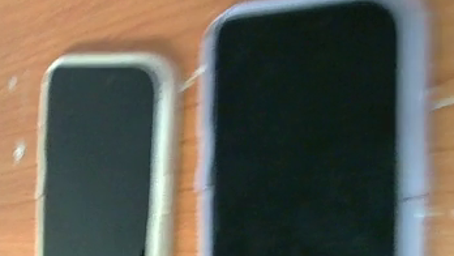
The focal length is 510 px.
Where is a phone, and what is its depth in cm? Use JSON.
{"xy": [313, 166], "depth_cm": 17.1}
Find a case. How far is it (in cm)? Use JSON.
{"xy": [157, 65], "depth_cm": 21.0}
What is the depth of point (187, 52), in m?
0.214
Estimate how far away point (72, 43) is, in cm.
25.6
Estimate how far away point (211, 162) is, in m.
0.196
